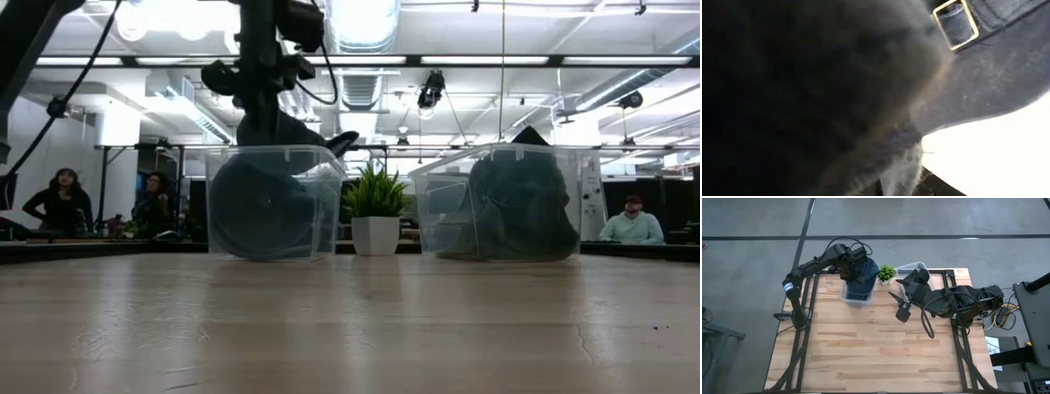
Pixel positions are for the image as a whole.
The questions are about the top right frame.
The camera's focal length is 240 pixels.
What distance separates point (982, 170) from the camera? 0.356 m.
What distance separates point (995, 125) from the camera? 0.344 m.
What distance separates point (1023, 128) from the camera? 0.350 m.
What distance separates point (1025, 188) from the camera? 0.367 m.
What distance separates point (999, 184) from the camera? 0.362 m.
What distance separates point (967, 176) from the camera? 0.356 m.
